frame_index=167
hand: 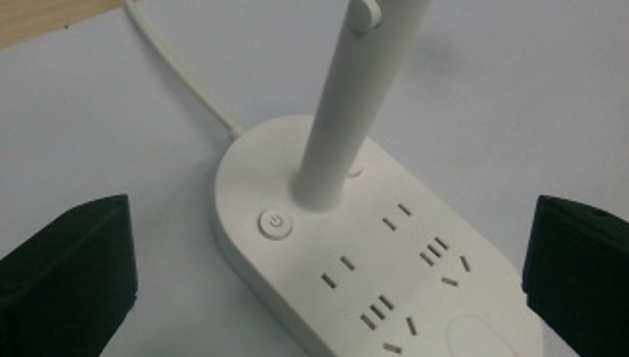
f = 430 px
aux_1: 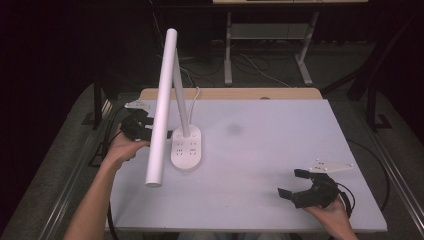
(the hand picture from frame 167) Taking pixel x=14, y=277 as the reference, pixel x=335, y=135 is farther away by 10.3 cm.
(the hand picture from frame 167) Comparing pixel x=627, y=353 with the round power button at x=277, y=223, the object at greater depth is the round power button at x=277, y=223.
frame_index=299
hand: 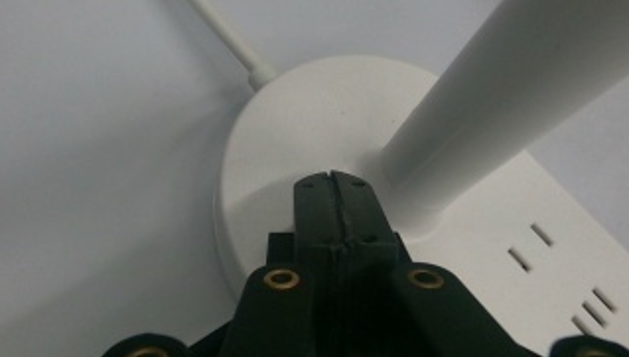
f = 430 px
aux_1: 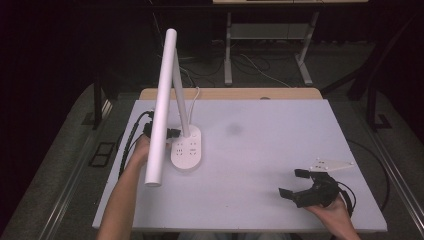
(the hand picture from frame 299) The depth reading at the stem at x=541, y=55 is 6.5 cm.
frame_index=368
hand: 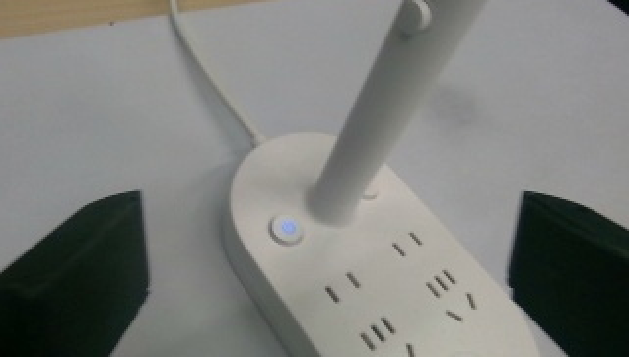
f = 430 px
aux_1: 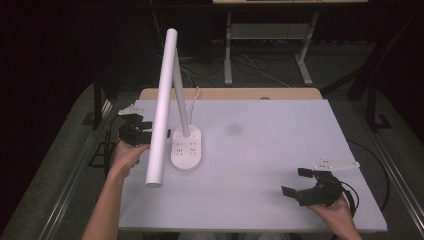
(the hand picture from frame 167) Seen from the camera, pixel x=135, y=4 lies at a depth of 30.4 cm.
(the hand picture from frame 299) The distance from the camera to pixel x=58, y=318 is 11.5 cm.
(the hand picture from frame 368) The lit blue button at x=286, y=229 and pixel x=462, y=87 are 23.6 cm apart.
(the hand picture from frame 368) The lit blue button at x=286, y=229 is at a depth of 19.8 cm.
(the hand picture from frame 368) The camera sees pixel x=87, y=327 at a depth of 6.7 cm.
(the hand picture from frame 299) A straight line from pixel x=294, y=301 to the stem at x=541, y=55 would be 5.1 cm long.
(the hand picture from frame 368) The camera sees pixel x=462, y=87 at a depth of 36.4 cm.
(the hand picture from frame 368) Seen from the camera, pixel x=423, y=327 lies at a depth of 19.0 cm.
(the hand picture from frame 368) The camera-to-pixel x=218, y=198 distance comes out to 23.5 cm.
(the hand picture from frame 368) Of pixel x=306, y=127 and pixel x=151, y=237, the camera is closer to pixel x=151, y=237.
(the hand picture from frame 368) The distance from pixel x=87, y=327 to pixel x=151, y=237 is 15.2 cm.
